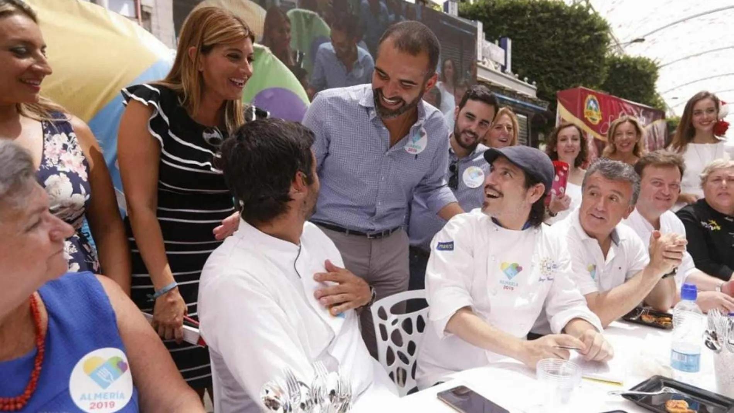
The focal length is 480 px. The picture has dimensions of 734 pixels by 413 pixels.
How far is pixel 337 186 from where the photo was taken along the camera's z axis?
8.09 feet

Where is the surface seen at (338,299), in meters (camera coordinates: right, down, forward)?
(-0.10, 0.33, 1.66)

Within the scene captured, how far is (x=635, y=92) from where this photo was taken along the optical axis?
72.9ft

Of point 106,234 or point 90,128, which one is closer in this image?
point 106,234

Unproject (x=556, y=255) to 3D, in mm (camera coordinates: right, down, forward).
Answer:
(837, 218, 2104)

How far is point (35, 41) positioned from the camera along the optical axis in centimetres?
166

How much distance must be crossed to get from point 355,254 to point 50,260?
1.55 metres

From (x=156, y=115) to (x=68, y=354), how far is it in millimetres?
1002

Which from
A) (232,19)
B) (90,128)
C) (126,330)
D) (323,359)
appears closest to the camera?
(126,330)

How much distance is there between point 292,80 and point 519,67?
15337 mm

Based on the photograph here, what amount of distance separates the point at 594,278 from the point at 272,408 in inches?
81.0

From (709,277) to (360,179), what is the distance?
226 cm

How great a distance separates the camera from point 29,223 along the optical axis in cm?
103

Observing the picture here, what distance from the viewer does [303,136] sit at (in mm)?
1588

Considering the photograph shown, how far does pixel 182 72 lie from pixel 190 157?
14.2 inches

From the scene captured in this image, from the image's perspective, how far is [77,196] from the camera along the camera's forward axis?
64.9 inches

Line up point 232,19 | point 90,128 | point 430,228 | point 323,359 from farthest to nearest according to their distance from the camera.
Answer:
point 430,228, point 90,128, point 232,19, point 323,359

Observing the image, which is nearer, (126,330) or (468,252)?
(126,330)

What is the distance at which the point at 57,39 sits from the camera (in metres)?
2.34

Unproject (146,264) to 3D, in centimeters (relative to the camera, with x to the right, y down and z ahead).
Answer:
(-85, 22, 184)

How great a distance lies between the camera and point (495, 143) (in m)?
3.93

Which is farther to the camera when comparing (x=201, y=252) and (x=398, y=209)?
(x=398, y=209)

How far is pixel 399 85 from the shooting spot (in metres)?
2.30
